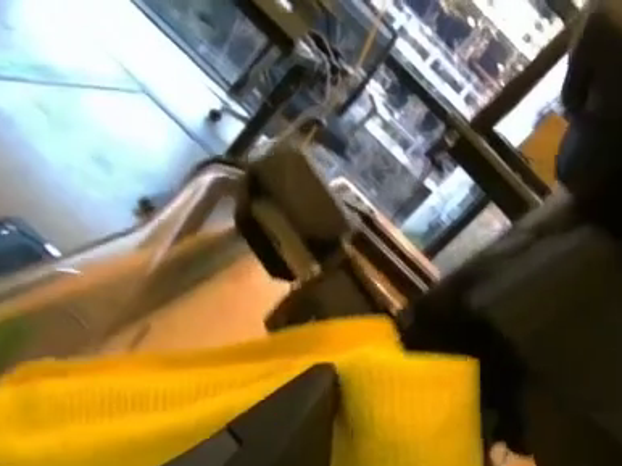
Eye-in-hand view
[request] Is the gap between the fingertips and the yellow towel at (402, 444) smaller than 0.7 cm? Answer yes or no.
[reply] no
